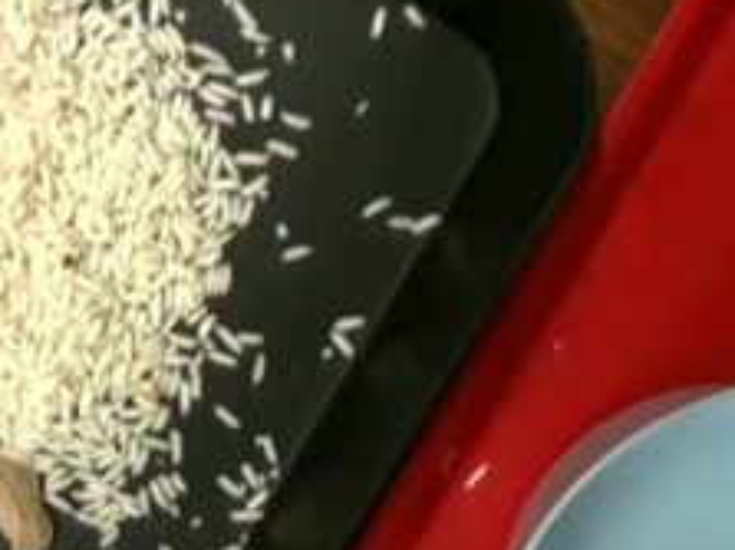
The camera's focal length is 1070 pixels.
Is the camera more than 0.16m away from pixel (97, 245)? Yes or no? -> yes
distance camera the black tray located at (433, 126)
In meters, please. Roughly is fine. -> approximately 0.23m
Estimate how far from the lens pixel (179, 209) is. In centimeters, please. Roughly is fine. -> approximately 23cm
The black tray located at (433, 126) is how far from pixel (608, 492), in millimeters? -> approximately 90mm
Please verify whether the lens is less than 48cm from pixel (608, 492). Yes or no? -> yes
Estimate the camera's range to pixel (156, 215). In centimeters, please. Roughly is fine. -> approximately 23cm
